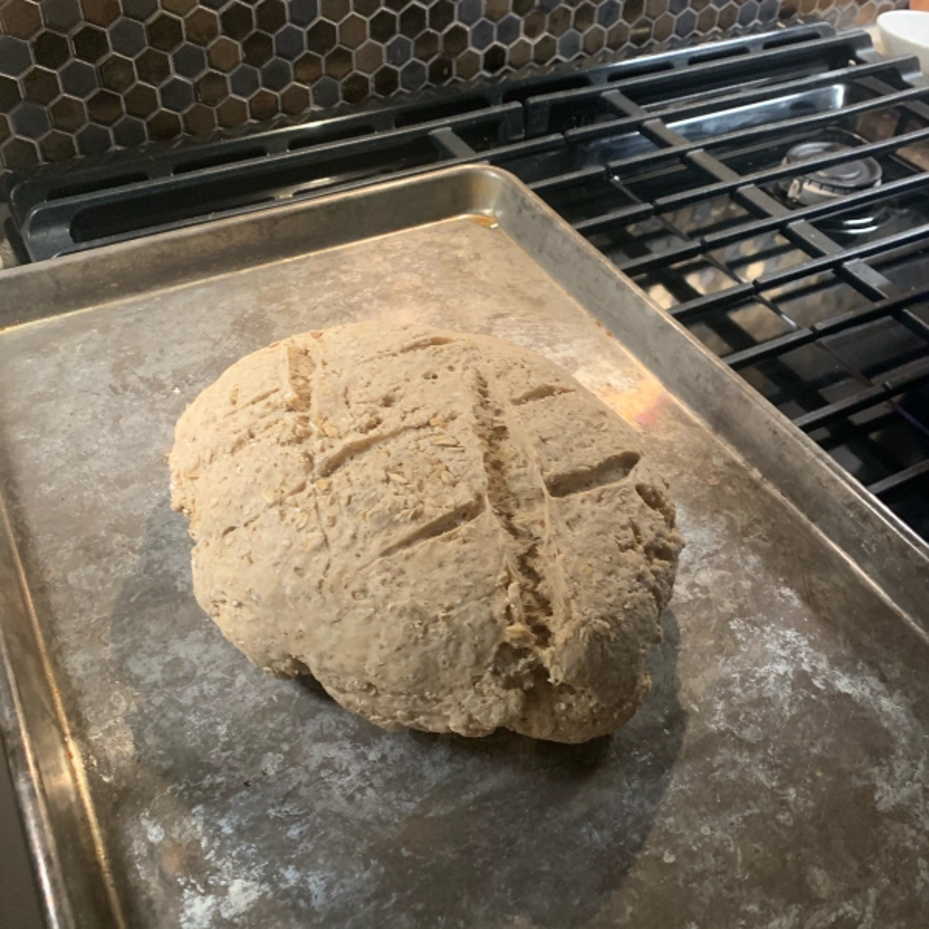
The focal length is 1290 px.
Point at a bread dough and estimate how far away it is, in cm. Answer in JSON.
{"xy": [431, 531], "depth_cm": 54.0}
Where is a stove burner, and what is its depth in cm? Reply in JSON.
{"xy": [835, 186], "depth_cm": 91.6}
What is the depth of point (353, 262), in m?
0.82
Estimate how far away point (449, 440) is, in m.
0.56
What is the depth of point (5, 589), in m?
0.61
